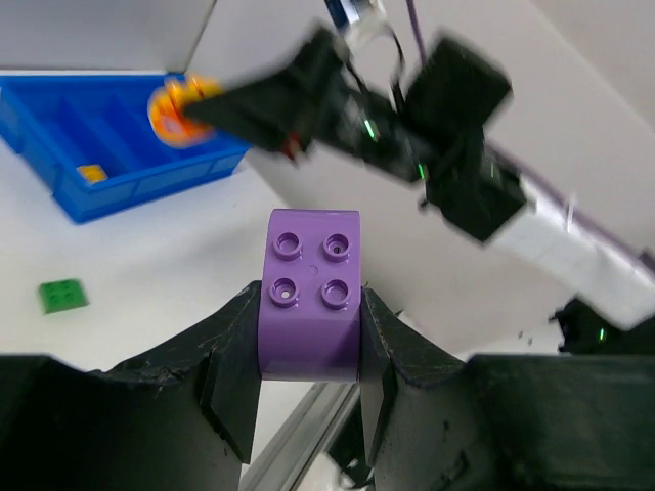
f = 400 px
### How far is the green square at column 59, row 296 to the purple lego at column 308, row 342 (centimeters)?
45.6 cm

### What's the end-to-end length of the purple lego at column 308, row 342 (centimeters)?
5.7 cm

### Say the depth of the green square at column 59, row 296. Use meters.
0.462 m

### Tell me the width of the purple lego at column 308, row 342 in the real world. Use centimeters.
3.2 cm

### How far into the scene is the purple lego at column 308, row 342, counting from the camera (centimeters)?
12.5 cm

